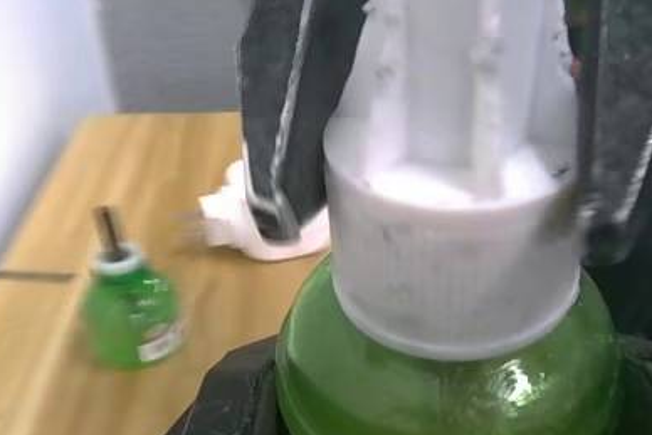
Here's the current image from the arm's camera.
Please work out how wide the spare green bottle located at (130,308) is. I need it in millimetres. 38 millimetres.
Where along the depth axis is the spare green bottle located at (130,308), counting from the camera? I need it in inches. 12.3 inches.
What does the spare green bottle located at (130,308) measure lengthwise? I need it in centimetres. 8.0 centimetres.
